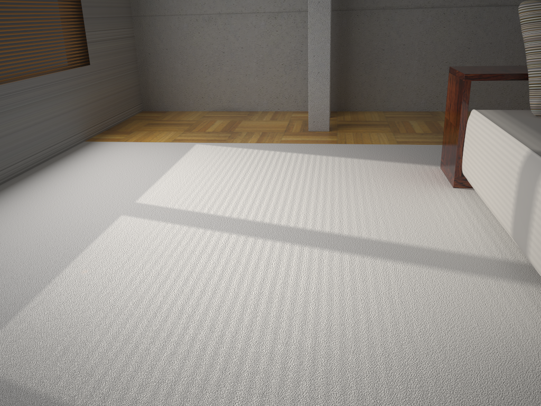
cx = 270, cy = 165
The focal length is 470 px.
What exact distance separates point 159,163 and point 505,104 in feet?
12.3

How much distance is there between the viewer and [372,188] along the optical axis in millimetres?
2999

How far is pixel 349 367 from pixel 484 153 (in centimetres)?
147

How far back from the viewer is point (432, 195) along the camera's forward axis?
2.85 metres

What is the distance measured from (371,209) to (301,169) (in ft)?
2.69

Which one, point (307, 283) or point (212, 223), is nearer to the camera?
point (307, 283)

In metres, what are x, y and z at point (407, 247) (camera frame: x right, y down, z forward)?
(0.66, 0.39, 2.25)

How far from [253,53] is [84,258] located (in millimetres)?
3527

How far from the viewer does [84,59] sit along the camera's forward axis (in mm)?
4741

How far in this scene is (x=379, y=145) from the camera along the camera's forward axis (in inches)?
155

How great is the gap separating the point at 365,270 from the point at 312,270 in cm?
23

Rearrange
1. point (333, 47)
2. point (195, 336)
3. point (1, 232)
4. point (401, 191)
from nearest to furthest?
1. point (195, 336)
2. point (1, 232)
3. point (401, 191)
4. point (333, 47)

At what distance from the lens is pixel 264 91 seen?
17.6ft

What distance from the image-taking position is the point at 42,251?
231 cm

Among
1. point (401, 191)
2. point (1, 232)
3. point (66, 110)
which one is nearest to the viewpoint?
point (1, 232)

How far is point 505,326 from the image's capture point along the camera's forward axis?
167 cm

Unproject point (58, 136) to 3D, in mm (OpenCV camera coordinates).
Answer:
(-1782, -248, 3923)

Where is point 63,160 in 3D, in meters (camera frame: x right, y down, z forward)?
(-1.68, -0.04, 3.78)

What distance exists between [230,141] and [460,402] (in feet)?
10.2

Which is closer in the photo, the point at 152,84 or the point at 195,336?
the point at 195,336

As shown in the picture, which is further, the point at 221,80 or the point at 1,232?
the point at 221,80

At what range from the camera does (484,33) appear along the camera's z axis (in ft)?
15.9

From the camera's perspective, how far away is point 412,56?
16.5 feet
